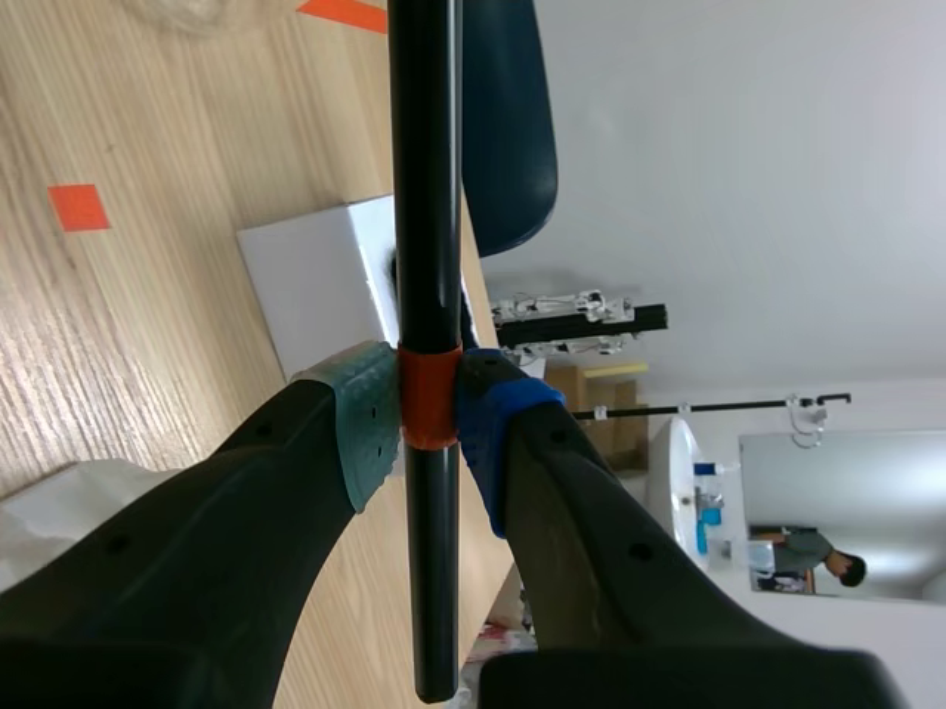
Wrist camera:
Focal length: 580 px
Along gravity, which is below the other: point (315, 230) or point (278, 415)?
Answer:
point (315, 230)
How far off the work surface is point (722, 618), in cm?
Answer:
around 24.3 cm
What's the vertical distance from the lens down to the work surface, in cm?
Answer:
around 24.7 cm
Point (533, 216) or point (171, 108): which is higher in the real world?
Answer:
point (533, 216)
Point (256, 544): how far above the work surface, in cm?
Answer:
around 18.9 cm
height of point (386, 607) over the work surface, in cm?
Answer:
around 0.0 cm
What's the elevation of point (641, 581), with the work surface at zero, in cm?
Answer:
around 23.5 cm
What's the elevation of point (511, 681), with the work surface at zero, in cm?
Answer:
around 23.0 cm
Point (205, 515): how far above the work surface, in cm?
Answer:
around 18.8 cm
